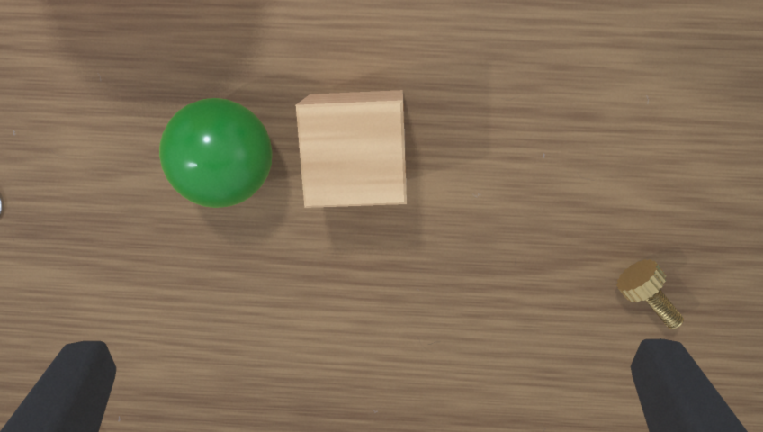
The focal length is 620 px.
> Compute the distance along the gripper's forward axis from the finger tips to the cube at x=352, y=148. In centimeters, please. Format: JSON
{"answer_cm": 12}
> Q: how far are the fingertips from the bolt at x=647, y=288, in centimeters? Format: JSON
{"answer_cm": 18}
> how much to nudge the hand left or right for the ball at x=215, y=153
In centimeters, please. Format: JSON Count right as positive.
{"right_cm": -6}
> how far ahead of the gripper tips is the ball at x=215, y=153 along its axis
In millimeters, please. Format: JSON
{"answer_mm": 114}
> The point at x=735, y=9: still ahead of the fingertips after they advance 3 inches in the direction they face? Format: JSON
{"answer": true}
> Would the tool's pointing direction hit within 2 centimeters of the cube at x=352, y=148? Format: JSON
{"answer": false}
